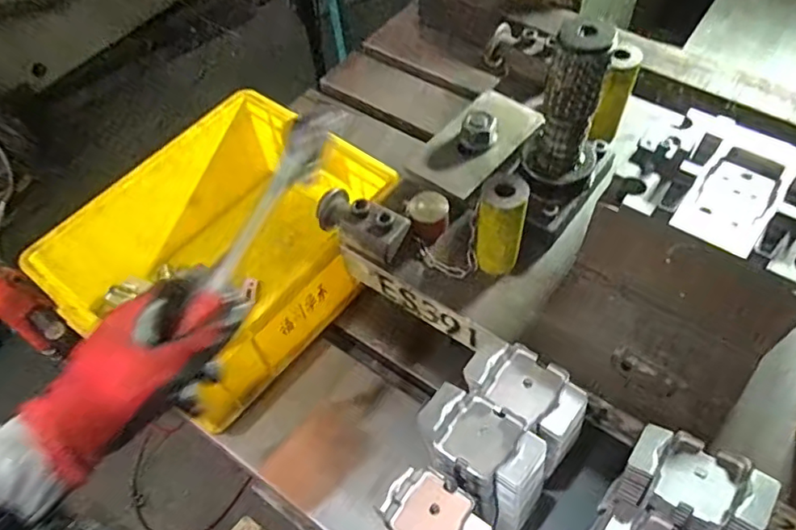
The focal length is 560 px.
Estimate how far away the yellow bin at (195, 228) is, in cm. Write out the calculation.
Edges: (71, 328), (291, 110)
True size ~ 35.9 cm
Size in pixels = sqrt((291 - 71)**2 + (328 - 110)**2) = 310 px
Distance from the camera = focal length * true size / size in pixels = 560 * 35.9 / 310 = 64.9 cm
